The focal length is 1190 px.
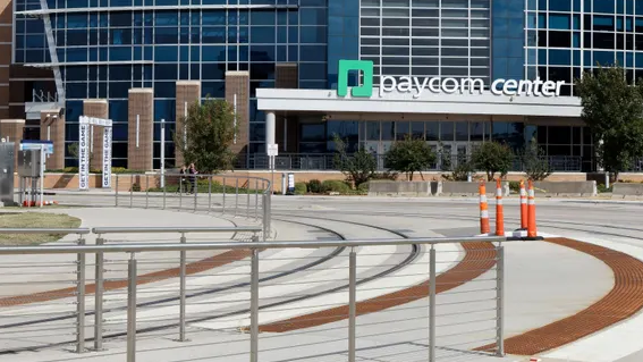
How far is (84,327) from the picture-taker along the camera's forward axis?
36.8ft

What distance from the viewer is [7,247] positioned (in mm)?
7078

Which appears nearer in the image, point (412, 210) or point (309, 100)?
point (412, 210)

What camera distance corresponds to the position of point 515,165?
78.2 meters

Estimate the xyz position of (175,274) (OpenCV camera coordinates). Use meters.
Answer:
(-2.28, 1.45, 18.59)

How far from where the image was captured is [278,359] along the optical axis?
1070cm

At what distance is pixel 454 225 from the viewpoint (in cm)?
3250

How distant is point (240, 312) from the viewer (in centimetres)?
1425

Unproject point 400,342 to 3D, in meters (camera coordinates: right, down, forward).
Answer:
(0.80, 1.62, 12.05)

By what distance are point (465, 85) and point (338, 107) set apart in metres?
8.89

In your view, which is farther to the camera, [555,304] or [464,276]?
[464,276]

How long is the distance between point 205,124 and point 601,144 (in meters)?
24.3

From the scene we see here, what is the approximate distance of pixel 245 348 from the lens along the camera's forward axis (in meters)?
11.0

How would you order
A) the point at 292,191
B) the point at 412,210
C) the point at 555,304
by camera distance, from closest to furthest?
the point at 555,304
the point at 412,210
the point at 292,191

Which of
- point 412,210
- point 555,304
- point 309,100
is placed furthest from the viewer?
point 309,100

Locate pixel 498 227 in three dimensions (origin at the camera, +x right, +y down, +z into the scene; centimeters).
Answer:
(362, 95, 2437)

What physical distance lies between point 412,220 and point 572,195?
26.3 meters

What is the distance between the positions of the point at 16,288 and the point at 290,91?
199 feet

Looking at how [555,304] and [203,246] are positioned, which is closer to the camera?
[203,246]

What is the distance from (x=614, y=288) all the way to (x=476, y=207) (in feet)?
93.4

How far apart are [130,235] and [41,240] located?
261 centimetres

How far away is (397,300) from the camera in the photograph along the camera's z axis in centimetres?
1547

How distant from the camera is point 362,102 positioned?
78342 millimetres
